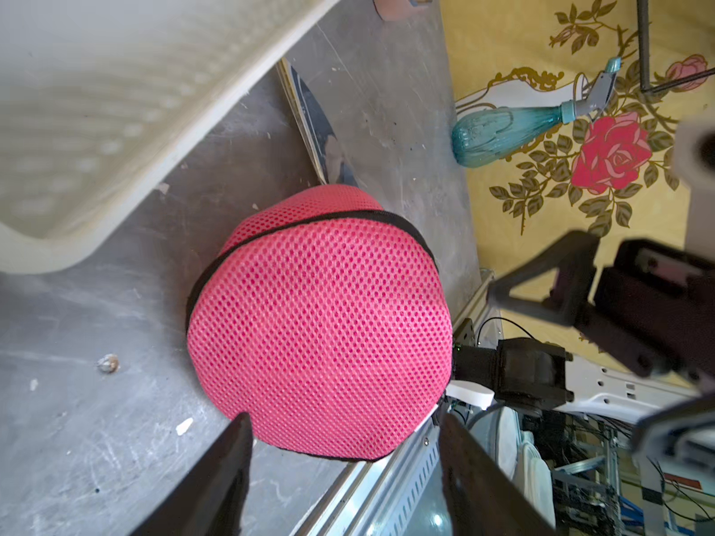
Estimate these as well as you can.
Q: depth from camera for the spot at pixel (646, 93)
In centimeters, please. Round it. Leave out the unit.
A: 50
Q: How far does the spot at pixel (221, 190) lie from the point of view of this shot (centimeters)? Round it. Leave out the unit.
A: 21
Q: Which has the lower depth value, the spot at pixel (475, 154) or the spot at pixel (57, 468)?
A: spot at pixel (57, 468)
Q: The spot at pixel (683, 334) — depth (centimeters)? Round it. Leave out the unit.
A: 18
